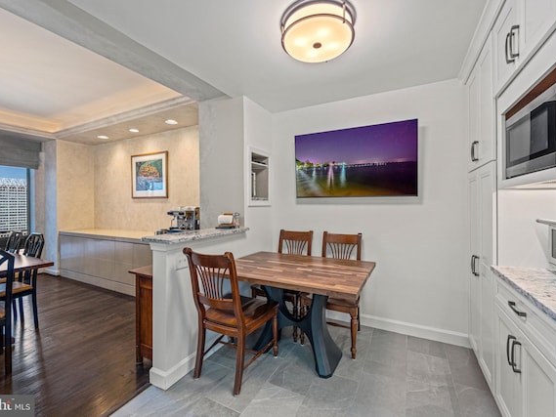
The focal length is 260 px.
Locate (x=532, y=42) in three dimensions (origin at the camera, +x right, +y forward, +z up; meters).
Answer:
(1.16, 1.17, 0.76)

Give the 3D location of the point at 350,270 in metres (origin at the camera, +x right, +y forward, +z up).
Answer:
(0.63, 2.23, -0.53)

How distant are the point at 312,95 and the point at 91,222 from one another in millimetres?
5121

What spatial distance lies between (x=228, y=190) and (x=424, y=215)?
2.11 meters

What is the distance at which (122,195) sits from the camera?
4.97 meters

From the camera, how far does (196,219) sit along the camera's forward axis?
10.7 ft

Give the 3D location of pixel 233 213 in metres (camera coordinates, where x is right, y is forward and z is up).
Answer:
(-0.50, 2.88, -0.05)

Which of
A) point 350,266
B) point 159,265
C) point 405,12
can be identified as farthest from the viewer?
point 350,266

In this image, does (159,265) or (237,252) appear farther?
(237,252)

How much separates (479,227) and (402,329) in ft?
4.48

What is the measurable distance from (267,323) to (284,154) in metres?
1.99

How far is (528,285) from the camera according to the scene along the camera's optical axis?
1283mm

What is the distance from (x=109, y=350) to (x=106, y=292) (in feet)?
6.24

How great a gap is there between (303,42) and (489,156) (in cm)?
145

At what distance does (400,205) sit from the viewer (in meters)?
2.72

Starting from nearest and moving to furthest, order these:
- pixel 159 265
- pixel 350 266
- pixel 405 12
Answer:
pixel 405 12, pixel 159 265, pixel 350 266

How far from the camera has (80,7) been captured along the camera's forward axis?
161 centimetres

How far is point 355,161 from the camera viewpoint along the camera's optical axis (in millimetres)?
2809

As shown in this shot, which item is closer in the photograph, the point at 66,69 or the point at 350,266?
the point at 350,266

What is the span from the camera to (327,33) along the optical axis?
1.53m

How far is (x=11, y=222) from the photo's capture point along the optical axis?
4913 mm

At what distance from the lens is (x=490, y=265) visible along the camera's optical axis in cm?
174

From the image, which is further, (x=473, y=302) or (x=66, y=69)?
(x=66, y=69)
